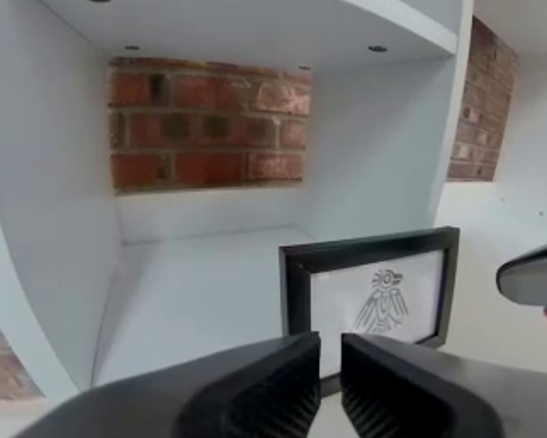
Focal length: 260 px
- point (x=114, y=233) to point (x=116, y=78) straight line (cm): 22.0
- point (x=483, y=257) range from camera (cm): 35.4
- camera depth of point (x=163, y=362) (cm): 18.0
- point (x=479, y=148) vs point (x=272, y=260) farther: point (x=479, y=148)
